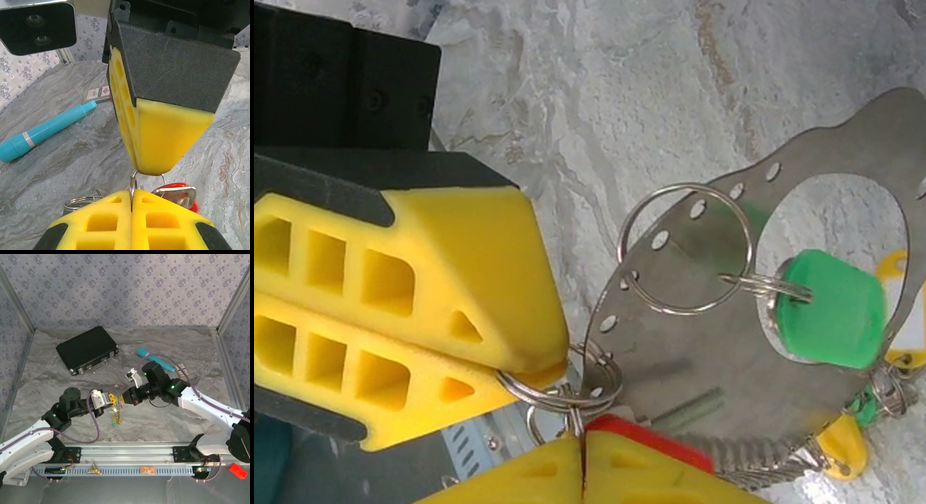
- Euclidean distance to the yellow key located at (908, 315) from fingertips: 7.6 in
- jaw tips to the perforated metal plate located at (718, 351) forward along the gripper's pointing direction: 1.8 in
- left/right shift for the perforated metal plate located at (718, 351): Right: 1.3 in
